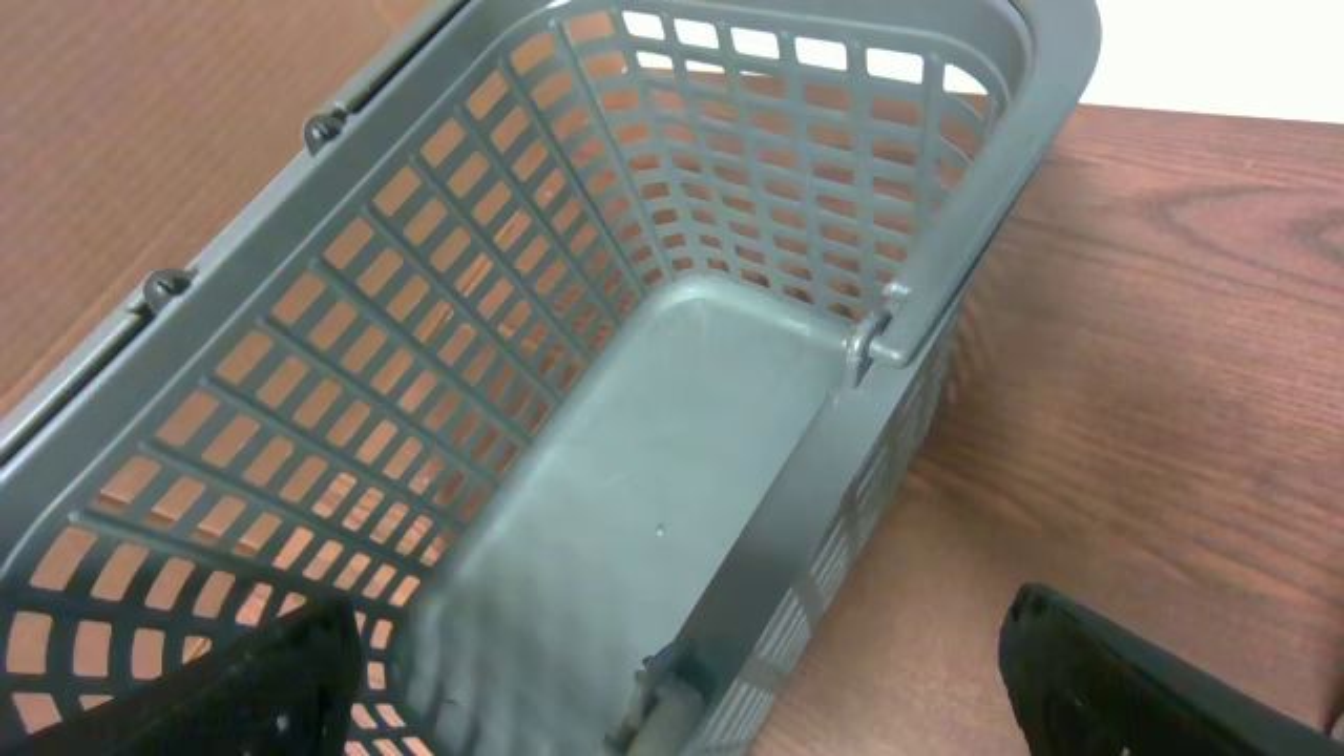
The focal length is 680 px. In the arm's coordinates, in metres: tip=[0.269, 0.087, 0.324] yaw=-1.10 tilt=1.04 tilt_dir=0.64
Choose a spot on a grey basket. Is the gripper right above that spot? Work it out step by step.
Grey basket: pixel (515, 397)
Going straight down, the gripper lands at: (752, 683)
Gap right in the image ~ -0.190 m
Gap up in the image ~ 0.212 m
Image right, in the arm's axes = (cos(yaw), sin(yaw)) = (cos(-1.10), sin(-1.10)) = (0.454, -0.891)
Image up, in the arm's axes = (-sin(yaw), cos(yaw)) = (0.891, 0.454)
Move = gap right * image right + gap up * image up = -0.190 * (0.454, -0.891) + 0.212 * (0.891, 0.454) = (0.103, 0.266) m
Goal = tip + move = (0.269, 0.087) + (0.103, 0.266) = (0.372, 0.353) m
Length of the move = sqrt(0.103**2 + 0.266**2) = 0.285 m
Lined up (within 0.02 m)? 0.285 >= 0.02, so no
